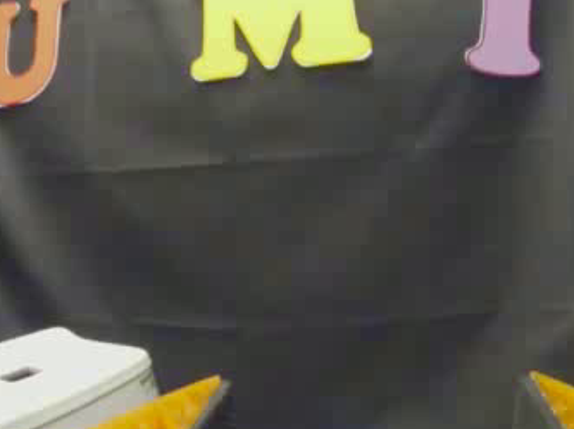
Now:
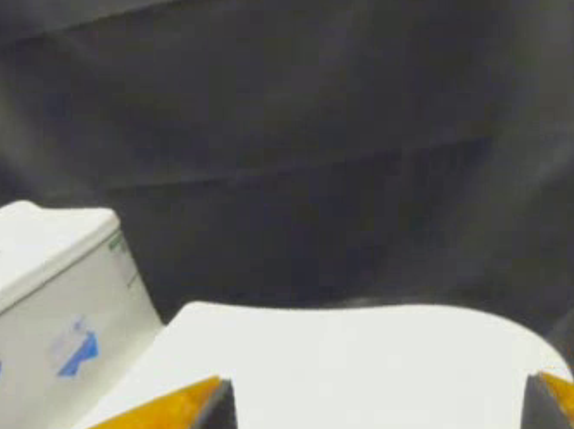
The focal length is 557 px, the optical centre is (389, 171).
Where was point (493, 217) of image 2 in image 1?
[494, 382]
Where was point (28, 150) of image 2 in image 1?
[63, 277]
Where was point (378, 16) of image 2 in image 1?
[399, 195]
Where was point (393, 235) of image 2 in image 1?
[398, 394]
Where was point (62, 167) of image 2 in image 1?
[95, 299]
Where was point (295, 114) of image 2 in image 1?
[316, 279]
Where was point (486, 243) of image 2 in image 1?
[486, 405]
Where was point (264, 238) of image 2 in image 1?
[276, 387]
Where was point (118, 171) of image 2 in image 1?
[147, 310]
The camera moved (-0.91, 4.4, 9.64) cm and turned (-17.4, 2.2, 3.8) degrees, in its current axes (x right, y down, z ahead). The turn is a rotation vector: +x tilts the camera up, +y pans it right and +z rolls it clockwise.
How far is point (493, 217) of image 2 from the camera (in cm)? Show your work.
Same point in image 1: (494, 382)
Lens distortion: too large to triangulate
Depth by eye ≈ 108.5 cm
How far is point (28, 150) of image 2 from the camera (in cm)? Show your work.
Same point in image 1: (63, 277)
Lens distortion: too large to triangulate
Depth by eye ≈ 108.0 cm
